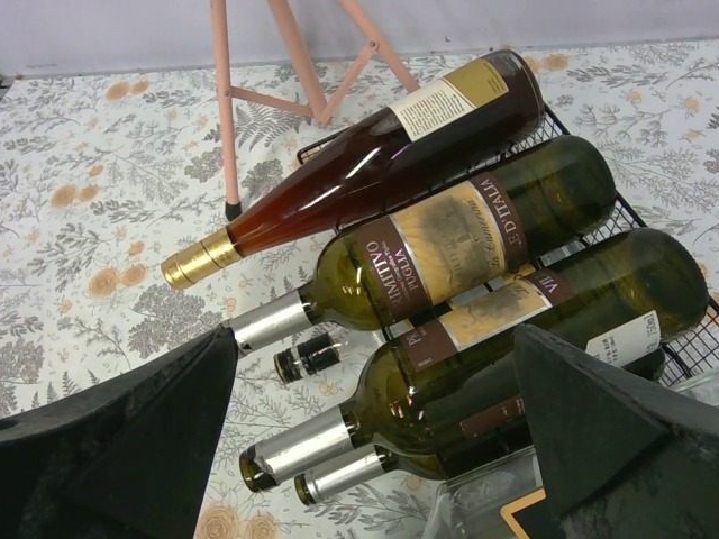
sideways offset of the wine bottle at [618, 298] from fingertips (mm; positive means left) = -138
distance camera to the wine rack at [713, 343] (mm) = 414
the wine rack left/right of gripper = right
